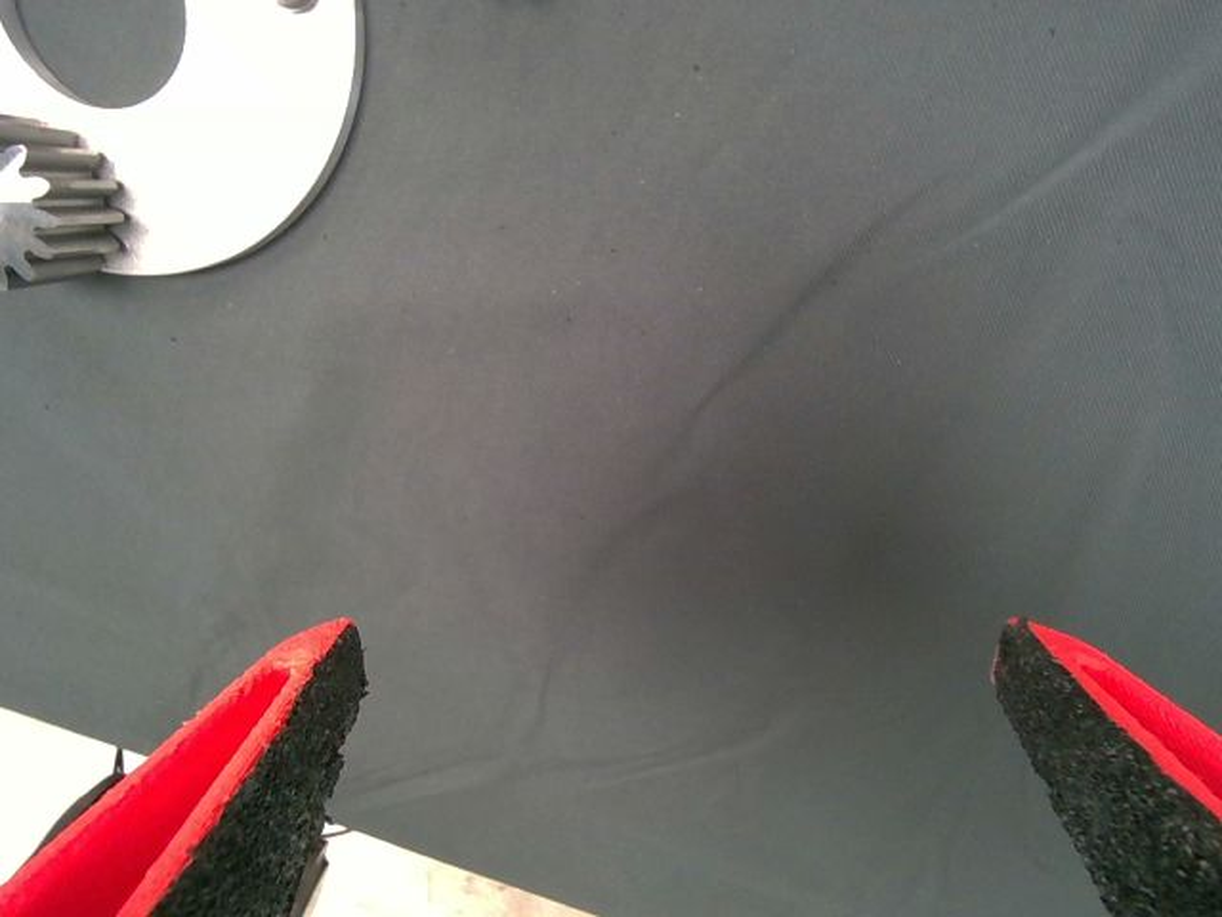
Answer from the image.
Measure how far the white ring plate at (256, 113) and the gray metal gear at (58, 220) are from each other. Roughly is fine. About 6 cm
